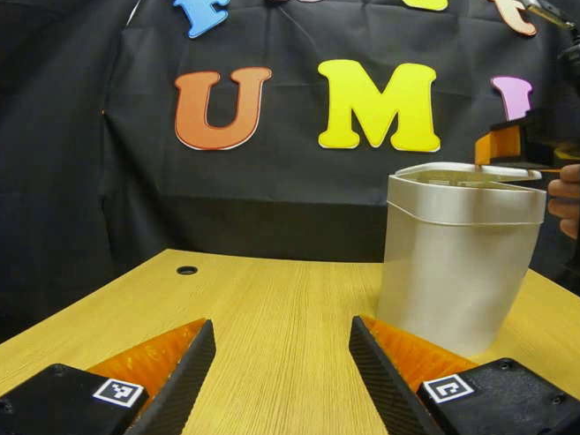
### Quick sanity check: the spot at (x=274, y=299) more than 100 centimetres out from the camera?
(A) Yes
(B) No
B

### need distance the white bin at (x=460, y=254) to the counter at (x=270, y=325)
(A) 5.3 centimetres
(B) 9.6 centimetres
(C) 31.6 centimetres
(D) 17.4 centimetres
C

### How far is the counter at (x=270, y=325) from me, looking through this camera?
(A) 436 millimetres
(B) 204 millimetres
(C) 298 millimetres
A

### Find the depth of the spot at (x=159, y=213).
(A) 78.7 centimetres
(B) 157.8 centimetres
A

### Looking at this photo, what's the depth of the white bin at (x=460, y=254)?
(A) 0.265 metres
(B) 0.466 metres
A

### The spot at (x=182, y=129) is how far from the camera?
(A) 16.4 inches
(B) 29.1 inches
B

